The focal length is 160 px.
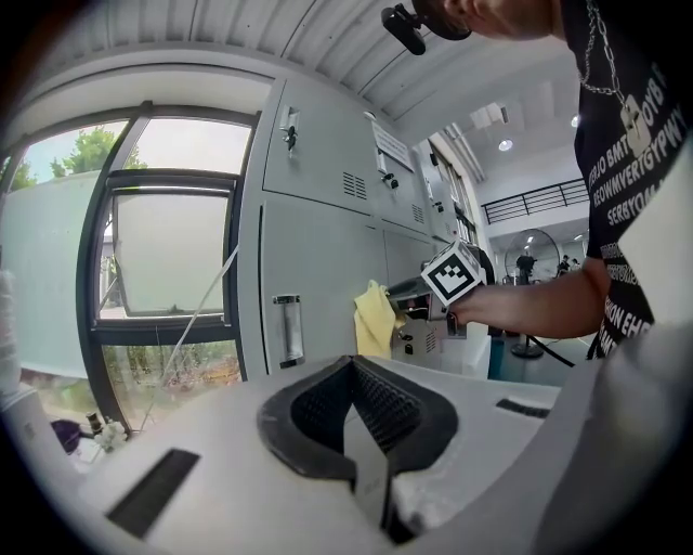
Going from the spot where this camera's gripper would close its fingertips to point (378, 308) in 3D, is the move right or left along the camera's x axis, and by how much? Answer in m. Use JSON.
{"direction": "right", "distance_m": 0.048}

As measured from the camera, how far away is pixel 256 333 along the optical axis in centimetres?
21.6

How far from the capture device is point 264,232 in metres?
0.227

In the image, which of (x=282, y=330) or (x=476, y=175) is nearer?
(x=282, y=330)

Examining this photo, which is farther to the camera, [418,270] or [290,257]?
[418,270]

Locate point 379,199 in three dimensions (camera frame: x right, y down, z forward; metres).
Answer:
(0.088, -0.210, 0.424)

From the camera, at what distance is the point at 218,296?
2.569ft

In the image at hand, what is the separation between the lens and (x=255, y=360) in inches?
8.22

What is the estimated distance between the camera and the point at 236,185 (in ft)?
2.676

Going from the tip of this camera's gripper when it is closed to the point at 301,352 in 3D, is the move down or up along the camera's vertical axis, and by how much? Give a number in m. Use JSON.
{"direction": "down", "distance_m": 0.068}

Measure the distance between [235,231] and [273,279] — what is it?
2.676 ft

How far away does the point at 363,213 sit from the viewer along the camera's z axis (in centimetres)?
37.9

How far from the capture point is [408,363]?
426 mm

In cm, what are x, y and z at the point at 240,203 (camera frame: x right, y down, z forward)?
(-63.0, -42.9, 82.2)

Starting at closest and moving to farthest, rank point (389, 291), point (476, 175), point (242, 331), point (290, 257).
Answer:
point (242, 331)
point (290, 257)
point (389, 291)
point (476, 175)

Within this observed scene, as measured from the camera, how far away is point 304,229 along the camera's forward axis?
0.280m

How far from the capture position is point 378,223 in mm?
406

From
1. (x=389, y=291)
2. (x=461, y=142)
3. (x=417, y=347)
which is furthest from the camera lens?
(x=461, y=142)

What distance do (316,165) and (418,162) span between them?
56.5 cm

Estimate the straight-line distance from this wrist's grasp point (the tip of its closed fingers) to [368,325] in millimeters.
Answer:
201

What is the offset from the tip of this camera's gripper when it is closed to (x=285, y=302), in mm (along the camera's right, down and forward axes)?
(-101, -13, 123)

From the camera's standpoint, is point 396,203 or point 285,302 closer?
point 285,302

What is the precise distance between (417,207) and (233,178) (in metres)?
1.048

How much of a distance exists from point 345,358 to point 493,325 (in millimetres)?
280

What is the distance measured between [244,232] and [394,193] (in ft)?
1.450

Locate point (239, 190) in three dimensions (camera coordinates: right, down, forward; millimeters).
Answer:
(-655, -521, 824)

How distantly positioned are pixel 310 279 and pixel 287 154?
25.8 centimetres
